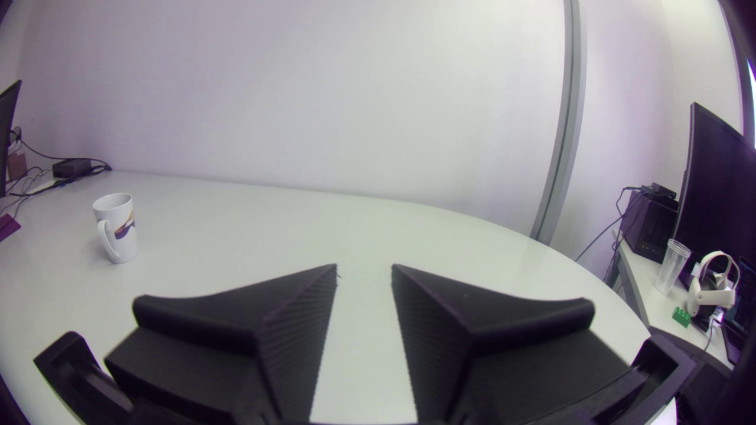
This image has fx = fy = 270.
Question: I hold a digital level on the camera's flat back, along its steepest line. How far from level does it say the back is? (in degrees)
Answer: 69°

